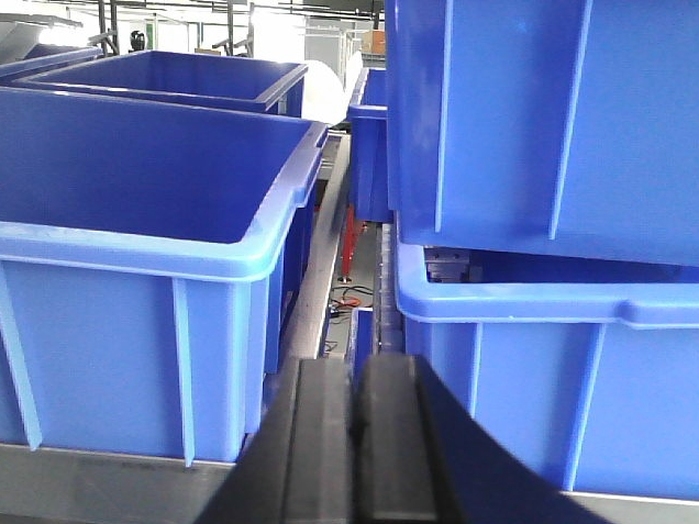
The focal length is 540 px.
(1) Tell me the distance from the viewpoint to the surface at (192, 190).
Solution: ~606mm
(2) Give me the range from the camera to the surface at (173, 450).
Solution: ~348mm
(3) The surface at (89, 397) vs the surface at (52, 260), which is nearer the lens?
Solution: the surface at (52, 260)
